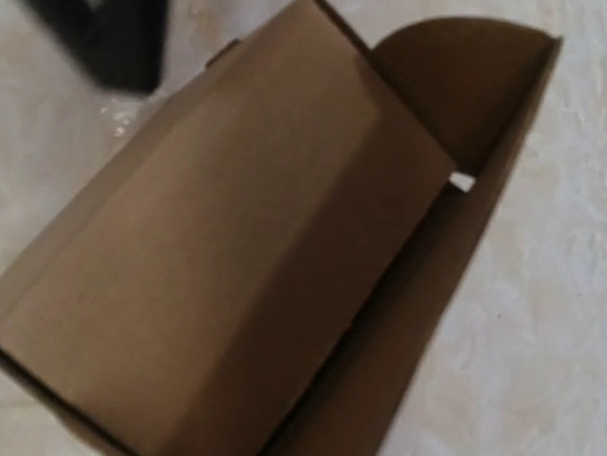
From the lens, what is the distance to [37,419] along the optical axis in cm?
21.0

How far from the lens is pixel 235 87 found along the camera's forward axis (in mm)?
141

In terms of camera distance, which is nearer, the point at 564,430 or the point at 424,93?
the point at 424,93

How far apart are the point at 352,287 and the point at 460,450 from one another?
0.607 ft

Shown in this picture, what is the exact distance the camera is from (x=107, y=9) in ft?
0.359

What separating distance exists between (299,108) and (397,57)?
2.8 centimetres

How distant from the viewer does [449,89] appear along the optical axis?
152mm

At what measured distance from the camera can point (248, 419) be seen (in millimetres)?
133

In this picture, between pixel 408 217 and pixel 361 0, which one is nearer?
pixel 408 217

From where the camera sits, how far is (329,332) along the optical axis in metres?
0.145

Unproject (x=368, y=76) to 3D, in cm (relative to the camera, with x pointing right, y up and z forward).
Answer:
(1.6, 3.7, 15.8)

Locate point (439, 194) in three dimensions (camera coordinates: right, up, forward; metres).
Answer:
(0.034, 0.008, 0.164)

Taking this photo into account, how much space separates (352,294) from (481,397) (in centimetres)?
18.5

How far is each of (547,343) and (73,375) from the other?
27.2 centimetres

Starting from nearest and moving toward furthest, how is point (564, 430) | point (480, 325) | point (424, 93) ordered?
point (424, 93)
point (480, 325)
point (564, 430)

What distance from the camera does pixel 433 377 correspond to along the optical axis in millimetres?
291

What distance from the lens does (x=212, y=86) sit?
0.140m

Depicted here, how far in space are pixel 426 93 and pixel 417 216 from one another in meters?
0.030

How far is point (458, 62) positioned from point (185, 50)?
0.129m

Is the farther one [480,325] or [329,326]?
[480,325]

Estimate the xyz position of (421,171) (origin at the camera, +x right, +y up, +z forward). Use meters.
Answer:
(0.030, 0.014, 0.163)

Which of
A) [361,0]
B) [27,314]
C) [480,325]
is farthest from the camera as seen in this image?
[480,325]

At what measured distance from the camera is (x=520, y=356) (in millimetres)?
318
